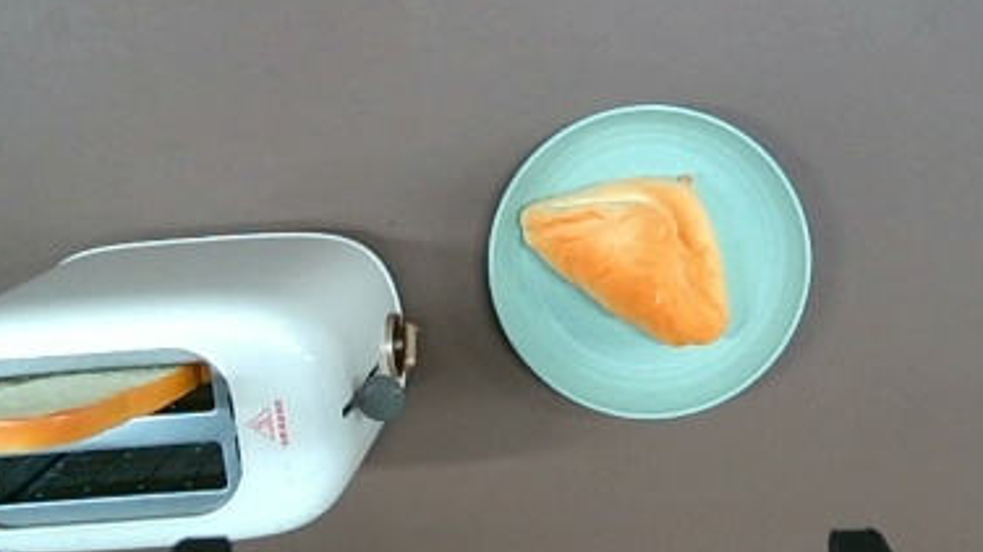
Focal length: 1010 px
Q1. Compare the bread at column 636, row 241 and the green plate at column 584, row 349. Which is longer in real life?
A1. The green plate.

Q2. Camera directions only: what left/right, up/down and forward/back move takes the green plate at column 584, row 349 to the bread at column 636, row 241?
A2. Right 3.2 cm, up 7.3 cm, back 5.2 cm.

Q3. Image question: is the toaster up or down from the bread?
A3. Down.

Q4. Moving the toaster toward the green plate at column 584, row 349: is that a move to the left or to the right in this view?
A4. Right.

